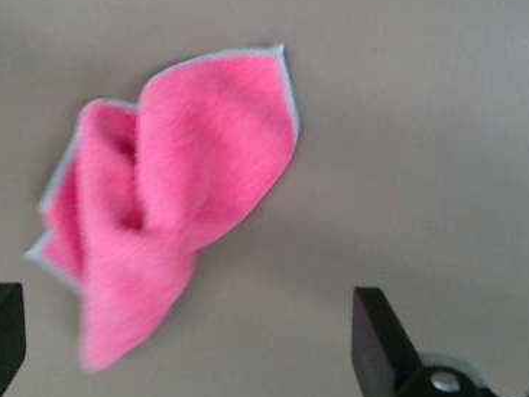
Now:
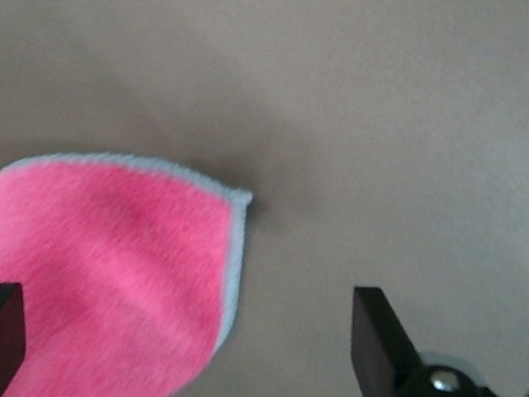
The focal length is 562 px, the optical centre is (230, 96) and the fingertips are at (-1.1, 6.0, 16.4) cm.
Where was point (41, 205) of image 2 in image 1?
[176, 90]
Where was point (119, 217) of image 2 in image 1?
[218, 83]
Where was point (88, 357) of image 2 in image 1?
[229, 166]
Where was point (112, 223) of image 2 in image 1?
[215, 87]
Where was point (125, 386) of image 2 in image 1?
[254, 175]
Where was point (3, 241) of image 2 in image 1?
[164, 112]
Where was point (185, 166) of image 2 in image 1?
[243, 46]
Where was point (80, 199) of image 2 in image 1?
[194, 81]
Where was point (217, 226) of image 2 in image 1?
[271, 72]
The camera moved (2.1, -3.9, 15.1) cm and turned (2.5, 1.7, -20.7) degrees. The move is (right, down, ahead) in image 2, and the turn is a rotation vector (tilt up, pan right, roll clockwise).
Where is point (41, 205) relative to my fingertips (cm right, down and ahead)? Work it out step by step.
In image 1: (176, 90)
Lens distortion: small
Without the rotation = (176, 90) rotated by (-2.5, -1.7, 20.7) degrees = (161, 92)
Parallax in x = 161 - 41 = 120 px
Pixels from centre = 161 - 230 = -69 px
Depth = (focal length * move right - pixels from centre * move ahead) / parallax = (562 * 2.1 - (-69) * 15.1) / 120 = (1180.2 - (-1041.9)) / 120 = 2222.1 / 120 = 18.5 cm
Right of the camera = (x - centre x) * depth / focal length = (41 - 230) * 18.5 / 562 = -6.2 cm
Down from the camera = (y - centre y) * depth / focal length = (205 - 96) * 18.5 / 562 = 3.6 cm
Offset = (right, down, depth) - fingertips = (-6.2, 3.6, 18.5) - (-1.1, 6.0, 16.4) = (-5.1, -2.4, 2.1) cm
Between the fingers? no
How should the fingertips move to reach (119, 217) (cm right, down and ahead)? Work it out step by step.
In image 1: (218, 83)
Lens distortion: small
Without the rotation = (218, 83) rotated by (-2.5, -1.7, 20.7) degrees = (203, 101)
Parallax in y = 101 - 217 = -116 px
Pixels from centre = 101 - 96 = 5 px
Depth = (focal length * move down - pixels from centre * move ahead) / parallax = (562 * (-3.9) - 5 * 15.1) / (-116) = (-2191.8 - 75.5) / (-116) = -2267.3 / (-116) = 19.5 cm
Right of the camera = (x - centre x) * depth / focal length = (119 - 230) * 19.5 / 562 = -3.9 cm
Down from the camera = (y - centre y) * depth / focal length = (217 - 96) * 19.5 / 562 = 4.2 cm
Offset = (right, down, depth) - fingertips = (-3.9, 4.2, 19.5) - (-1.1, 6.0, 16.4) = (-2.8, -1.8, 3.1) cm
Between the fingers? no
